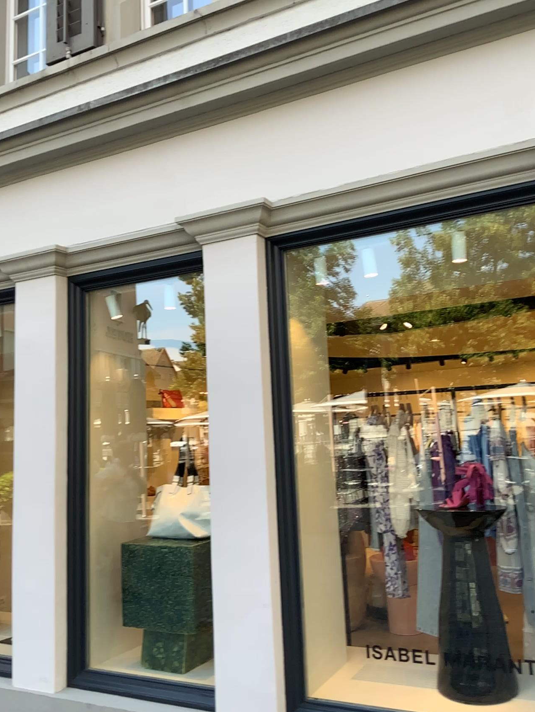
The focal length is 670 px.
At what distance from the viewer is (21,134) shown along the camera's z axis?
369cm

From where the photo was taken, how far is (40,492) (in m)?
3.61

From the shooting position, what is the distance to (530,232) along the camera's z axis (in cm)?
350

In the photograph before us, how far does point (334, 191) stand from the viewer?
2.98 m

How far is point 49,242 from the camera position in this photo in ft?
12.3

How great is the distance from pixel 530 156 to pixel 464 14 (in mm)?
622

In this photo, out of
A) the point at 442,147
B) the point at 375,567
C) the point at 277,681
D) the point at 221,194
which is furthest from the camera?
the point at 375,567

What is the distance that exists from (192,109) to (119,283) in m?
1.09

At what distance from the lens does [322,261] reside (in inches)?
153

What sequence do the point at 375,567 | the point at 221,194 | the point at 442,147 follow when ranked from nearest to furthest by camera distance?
1. the point at 442,147
2. the point at 221,194
3. the point at 375,567

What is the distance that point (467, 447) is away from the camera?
148 inches

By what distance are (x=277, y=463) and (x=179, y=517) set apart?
2.93 feet

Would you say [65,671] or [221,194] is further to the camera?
[65,671]

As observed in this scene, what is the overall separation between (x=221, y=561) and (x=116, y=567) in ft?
3.60

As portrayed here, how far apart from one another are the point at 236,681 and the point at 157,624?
1010 millimetres

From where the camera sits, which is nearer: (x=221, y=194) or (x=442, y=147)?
(x=442, y=147)

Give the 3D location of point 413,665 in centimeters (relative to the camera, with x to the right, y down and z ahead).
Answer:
(72, 153, 338)

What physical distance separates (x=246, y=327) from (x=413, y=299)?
1.22 meters

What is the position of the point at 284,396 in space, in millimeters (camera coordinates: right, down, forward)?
(79, 194, 3197)

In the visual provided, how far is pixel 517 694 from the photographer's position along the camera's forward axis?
294 cm

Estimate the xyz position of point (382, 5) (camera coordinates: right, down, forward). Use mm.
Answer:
(474, -1450, 2737)

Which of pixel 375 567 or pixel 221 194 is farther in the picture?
pixel 375 567

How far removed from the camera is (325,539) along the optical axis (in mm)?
3511
